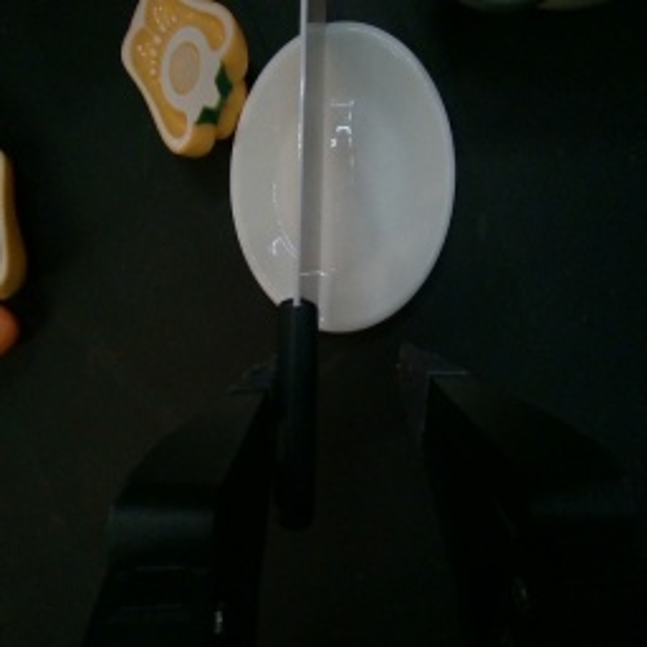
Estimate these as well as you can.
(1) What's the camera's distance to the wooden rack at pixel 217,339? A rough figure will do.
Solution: No wooden rack in view, so I can't say.
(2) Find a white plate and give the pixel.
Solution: 382,178
